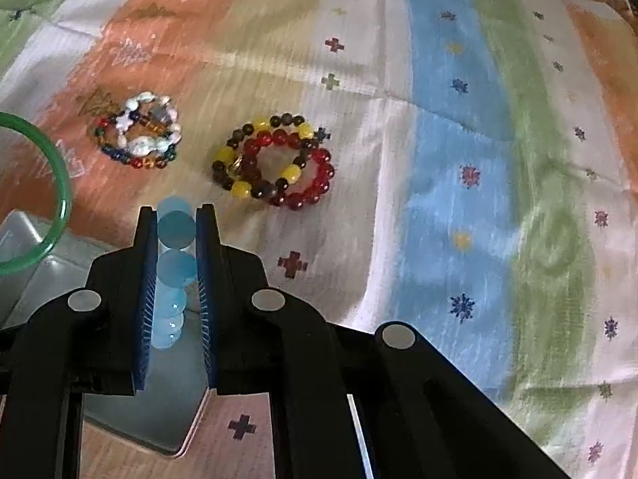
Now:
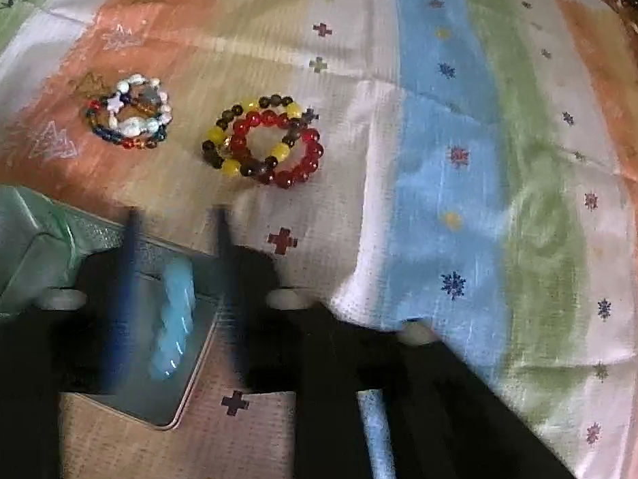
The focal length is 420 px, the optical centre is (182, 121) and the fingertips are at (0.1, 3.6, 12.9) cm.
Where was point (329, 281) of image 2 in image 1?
[338, 305]
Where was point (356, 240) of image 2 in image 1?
[366, 263]
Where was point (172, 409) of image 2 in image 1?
[181, 435]
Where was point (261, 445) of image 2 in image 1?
[266, 469]
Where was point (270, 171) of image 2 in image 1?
[281, 193]
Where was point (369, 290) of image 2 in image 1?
[378, 314]
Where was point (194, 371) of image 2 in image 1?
[203, 398]
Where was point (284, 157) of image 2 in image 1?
[295, 178]
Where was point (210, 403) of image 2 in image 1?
[217, 426]
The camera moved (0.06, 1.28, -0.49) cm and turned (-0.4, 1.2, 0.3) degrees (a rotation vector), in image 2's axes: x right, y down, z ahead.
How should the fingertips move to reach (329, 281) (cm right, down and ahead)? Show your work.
Same point in image 1: (338, 305)
Lens distortion: too large to triangulate
Depth by eye: about 24.6 cm
Right of the camera: about 9.5 cm
Down from the camera: about 10.3 cm
From the fingertips = (right, down, depth) - fingertips = (9.5, 10.3, 24.6) - (0.1, 3.6, 12.9) = (9.4, 6.7, 11.7) cm
Is that point where the fingertips would close? no
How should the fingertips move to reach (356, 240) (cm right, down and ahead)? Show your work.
Same point in image 1: (366, 263)
Lens distortion: too large to triangulate
Depth by eye: about 26.4 cm
Right of the camera: about 12.0 cm
Down from the camera: about 8.2 cm
From the fingertips = (right, down, depth) - fingertips = (12.0, 8.2, 26.4) - (0.1, 3.6, 12.9) = (11.9, 4.6, 13.5) cm
Is that point where the fingertips would close? no
